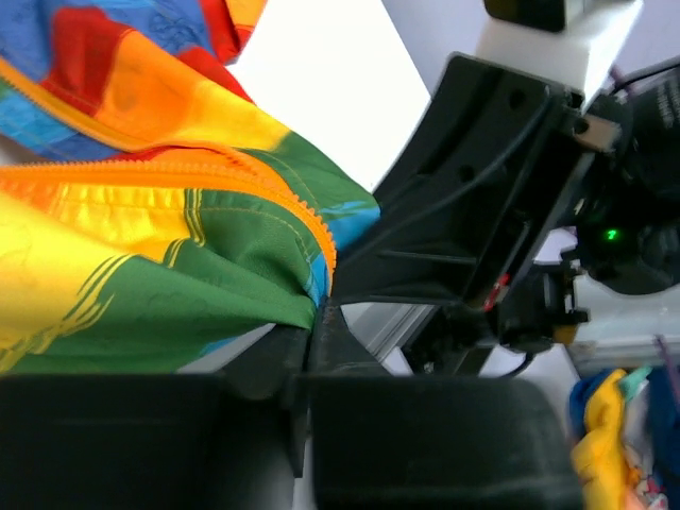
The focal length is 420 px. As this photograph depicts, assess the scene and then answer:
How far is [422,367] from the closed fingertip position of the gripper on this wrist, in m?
0.342

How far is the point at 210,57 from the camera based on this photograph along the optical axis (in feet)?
1.116

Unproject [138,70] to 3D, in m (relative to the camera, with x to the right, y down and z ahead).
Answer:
(-0.110, -0.107, 0.235)

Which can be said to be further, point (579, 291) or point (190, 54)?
point (579, 291)

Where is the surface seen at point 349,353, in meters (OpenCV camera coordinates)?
(0.004, 0.021, 0.092)

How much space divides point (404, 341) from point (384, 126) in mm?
272

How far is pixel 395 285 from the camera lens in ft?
0.606

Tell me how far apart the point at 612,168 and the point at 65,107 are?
0.311 metres

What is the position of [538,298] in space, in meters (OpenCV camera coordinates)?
(0.199, 0.037, 0.400)

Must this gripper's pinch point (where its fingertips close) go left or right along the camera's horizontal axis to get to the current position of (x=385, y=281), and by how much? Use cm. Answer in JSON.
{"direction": "right", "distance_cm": 2.8}

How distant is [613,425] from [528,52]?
650 mm

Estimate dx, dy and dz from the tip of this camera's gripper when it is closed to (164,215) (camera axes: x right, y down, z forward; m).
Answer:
(-0.056, -0.033, 0.002)

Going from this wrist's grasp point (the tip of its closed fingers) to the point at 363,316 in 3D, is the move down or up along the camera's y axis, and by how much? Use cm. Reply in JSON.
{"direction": "down", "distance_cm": 4.1}

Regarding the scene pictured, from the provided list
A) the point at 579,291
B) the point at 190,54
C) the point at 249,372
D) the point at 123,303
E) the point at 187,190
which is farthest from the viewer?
the point at 579,291

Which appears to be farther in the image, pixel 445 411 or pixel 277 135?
pixel 277 135

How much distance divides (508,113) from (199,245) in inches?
4.93

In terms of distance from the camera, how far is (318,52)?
1.585 feet

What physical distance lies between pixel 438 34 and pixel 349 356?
0.671m

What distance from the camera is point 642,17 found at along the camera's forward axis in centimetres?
50.1

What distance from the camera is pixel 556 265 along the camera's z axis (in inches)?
16.01

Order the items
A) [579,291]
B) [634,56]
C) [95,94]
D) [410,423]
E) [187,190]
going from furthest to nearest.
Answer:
[634,56] → [579,291] → [95,94] → [187,190] → [410,423]

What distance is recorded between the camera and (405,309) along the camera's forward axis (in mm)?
469

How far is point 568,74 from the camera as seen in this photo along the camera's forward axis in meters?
0.162

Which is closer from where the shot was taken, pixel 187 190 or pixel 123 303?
pixel 123 303

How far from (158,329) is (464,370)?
0.463m

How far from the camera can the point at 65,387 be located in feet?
0.113

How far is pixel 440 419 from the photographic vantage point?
0.107ft
